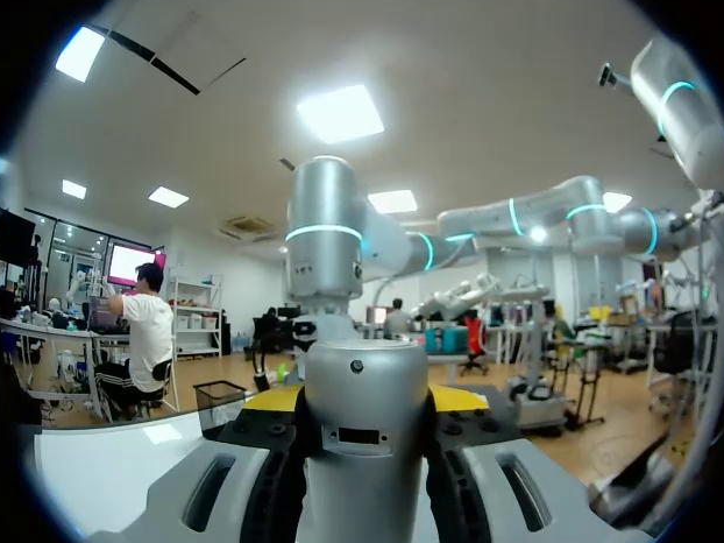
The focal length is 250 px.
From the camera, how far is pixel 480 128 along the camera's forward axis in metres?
1.823

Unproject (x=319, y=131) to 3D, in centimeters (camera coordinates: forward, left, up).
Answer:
(195.1, 39.1, 127.0)

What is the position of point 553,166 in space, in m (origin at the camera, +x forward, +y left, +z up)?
(2.029, -2.202, 1.263)

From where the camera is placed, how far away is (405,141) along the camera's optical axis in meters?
2.176

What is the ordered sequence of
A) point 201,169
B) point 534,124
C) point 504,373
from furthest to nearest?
point 504,373 > point 201,169 > point 534,124

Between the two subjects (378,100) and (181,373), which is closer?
(378,100)

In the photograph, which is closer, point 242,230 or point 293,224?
point 293,224

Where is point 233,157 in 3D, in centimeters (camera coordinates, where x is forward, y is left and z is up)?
(228.4, 144.4, 128.1)

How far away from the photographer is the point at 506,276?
170.80 inches

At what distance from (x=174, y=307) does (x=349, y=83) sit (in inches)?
171.02

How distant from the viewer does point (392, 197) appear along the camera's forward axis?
3336 millimetres

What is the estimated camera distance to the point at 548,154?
1.869m

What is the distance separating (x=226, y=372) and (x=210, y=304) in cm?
191.5

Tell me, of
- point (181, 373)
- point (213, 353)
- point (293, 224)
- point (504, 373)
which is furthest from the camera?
point (213, 353)

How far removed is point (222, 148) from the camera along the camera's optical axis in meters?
2.098

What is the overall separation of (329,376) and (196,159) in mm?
3136

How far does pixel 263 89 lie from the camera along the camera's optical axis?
1441 mm

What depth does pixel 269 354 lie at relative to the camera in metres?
5.027

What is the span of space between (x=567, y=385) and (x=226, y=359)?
559.7cm

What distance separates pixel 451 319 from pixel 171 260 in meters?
4.955

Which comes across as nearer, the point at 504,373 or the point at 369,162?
the point at 369,162

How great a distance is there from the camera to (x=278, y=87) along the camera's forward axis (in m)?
1.459

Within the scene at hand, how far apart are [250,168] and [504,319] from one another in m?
4.930
